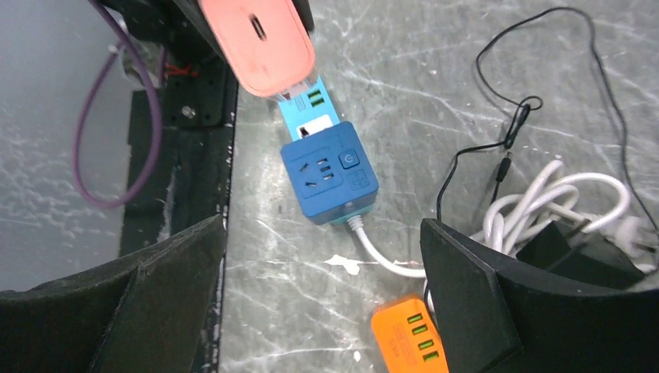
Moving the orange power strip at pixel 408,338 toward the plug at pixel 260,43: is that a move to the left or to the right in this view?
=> left
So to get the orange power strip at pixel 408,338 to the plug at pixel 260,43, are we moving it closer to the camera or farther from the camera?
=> closer
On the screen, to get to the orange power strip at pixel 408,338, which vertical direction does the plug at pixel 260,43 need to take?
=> down
